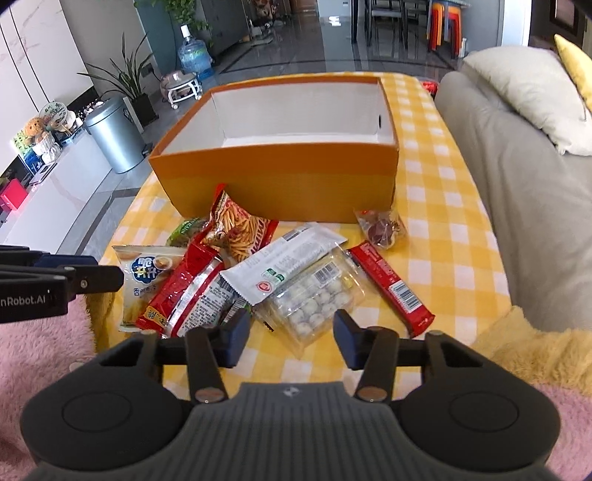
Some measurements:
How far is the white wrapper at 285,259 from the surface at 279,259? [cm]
About 0.7 centimetres apart.
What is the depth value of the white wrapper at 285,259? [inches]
That's 11.9 inches.
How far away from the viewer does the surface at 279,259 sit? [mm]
It's 303 millimetres away.
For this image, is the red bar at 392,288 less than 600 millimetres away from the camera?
Yes.
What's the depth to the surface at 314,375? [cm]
Its depth is about 24.6 centimetres.
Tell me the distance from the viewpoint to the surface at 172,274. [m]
0.287 metres from the camera.
